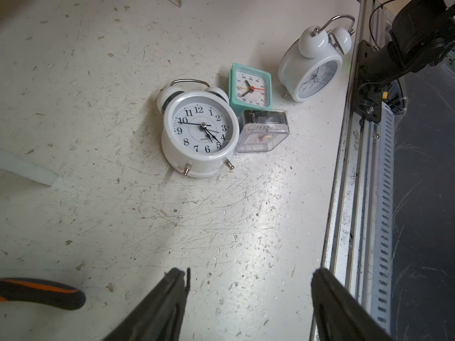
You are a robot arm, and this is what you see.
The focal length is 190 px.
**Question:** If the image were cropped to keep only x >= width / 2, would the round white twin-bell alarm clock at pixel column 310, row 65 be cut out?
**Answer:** no

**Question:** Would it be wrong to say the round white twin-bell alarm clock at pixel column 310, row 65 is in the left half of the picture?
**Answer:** yes

